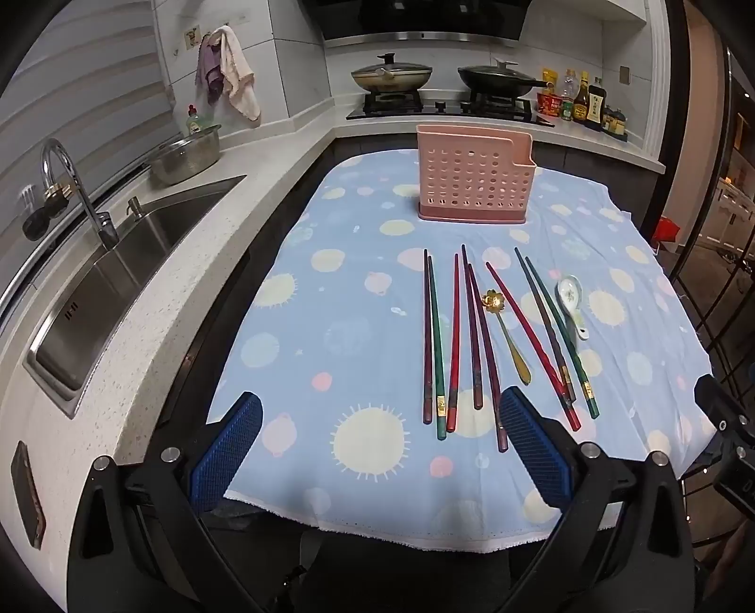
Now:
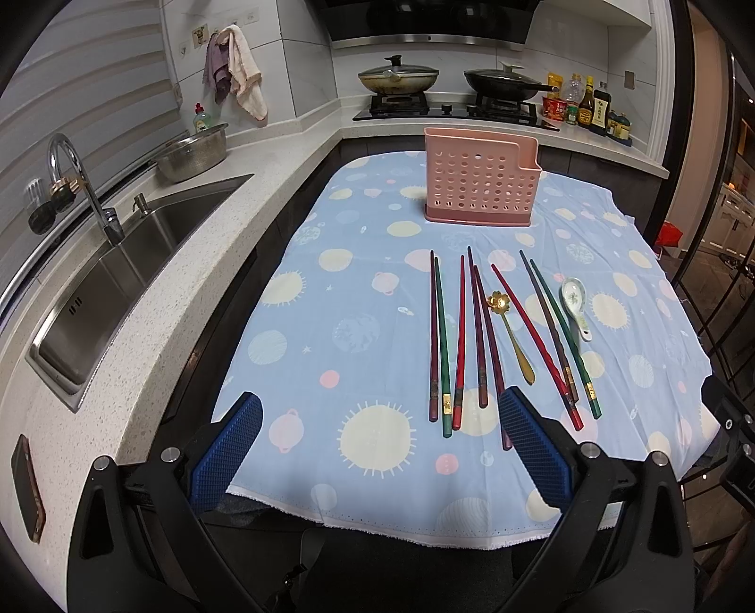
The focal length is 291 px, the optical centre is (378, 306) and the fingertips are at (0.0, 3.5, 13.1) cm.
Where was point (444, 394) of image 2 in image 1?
[438, 396]
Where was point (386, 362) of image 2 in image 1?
[379, 364]
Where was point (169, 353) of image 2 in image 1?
[162, 358]
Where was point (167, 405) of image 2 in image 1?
[161, 410]
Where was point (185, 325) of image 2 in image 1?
[177, 329]
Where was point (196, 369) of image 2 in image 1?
[190, 374]
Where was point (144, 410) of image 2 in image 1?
[138, 415]
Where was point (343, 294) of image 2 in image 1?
[335, 295]
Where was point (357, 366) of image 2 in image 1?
[349, 368]
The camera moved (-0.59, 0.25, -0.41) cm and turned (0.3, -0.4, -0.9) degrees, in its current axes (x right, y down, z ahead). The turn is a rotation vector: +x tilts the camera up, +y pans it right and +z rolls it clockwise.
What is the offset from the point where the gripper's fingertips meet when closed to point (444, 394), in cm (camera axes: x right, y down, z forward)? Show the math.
Same point in image 1: (438, 396)
Lens distortion: small
Without the rotation = (438, 396) rotated by (-0.3, 0.4, 0.9) degrees = (439, 399)
Parallax in x = 439 - 444 = -5 px, too small to triangulate
Depth by eye ≈ 25.2 cm
Right of the camera ≈ 6.1 cm
Down from the camera ≈ 8.1 cm
From the fingertips = (right, down, depth) - fingertips = (6.1, 8.1, 25.2) - (0.0, 3.5, 13.1) = (6.1, 4.6, 12.1) cm
Between the fingers? no
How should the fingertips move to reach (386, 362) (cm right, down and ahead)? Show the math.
Same point in image 1: (379, 364)
Lens distortion: small
Without the rotation = (379, 364) rotated by (-0.3, 0.4, 0.9) degrees = (380, 366)
Parallax in x = 380 - 386 = -6 px, too small to triangulate
Depth by eye ≈ 28.7 cm
Right of the camera ≈ 0.8 cm
Down from the camera ≈ 5.7 cm
From the fingertips = (right, down, depth) - fingertips = (0.8, 5.7, 28.7) - (0.0, 3.5, 13.1) = (0.8, 2.2, 15.6) cm
Between the fingers? no
